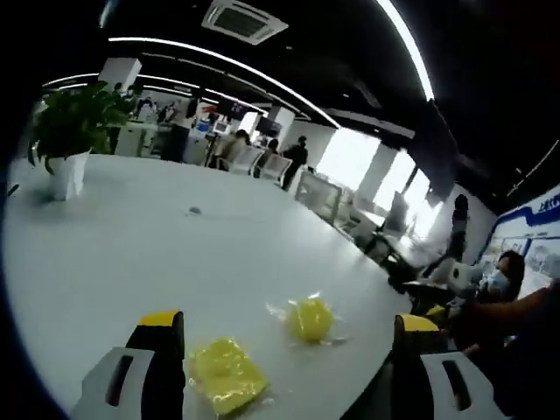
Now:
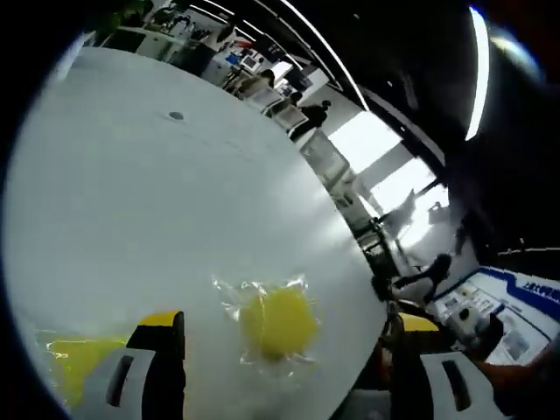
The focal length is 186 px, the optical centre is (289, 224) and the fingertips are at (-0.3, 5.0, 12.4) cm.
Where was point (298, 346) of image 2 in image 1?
[325, 332]
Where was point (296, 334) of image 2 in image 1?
[322, 325]
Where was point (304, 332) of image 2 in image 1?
[327, 323]
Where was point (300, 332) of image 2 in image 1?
[325, 324]
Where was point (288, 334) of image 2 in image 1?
[316, 326]
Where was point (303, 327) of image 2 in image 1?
[326, 320]
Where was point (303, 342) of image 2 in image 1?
[328, 329]
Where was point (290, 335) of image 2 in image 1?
[318, 326]
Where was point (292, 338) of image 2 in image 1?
[320, 328]
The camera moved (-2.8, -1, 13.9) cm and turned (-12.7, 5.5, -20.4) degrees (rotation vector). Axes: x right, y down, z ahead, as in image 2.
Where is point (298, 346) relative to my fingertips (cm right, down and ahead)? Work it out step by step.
In image 1: (325, 332)
Lens distortion: large, but it mostly cancels out here
With the camera's turn undone = (325, 332) rotated by (12.7, -5.5, 20.4) degrees = (276, 285)
Disparity in y = 285 - 346 = -61 px
Pixels from centre = 285 - 224 = 61 px
Depth = (focal length · move down - pixels from centre · move ahead) / disparity = (186 · (-1) - 61 · 13.9) / (-61) = (-186 - 847.9) / (-61) = -1033.9 / (-61) = 16.9 cm
Right of the camera ≈ 1.1 cm
Down from the camera ≈ 13.1 cm
Offset = (right, down, depth) - fingertips = (1.1, 13.1, 16.9) - (-0.3, 5.0, 12.4) = (1.4, 8.1, 4.5) cm
Between the fingers? no
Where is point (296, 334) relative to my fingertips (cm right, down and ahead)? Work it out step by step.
In image 1: (322, 325)
Lens distortion: large, but it mostly cancels out here
With the camera's turn undone = (322, 325) rotated by (12.7, -5.5, 20.4) degrees = (275, 279)
Disparity in y = 279 - 334 = -55 px
Pixels from centre = 279 - 224 = 55 px
Depth = (focal length · move down - pixels from centre · move ahead) / disparity = (186 · (-1) - 55 · 13.9) / (-55) = (-186 - 764.5) / (-55) = -950.5 / (-55) = 17.3 cm
Right of the camera ≈ 0.8 cm
Down from the camera ≈ 11.7 cm
Offset = (right, down, depth) - fingertips = (0.8, 11.7, 17.3) - (-0.3, 5.0, 12.4) = (1.1, 6.7, 4.9) cm
Between the fingers? no
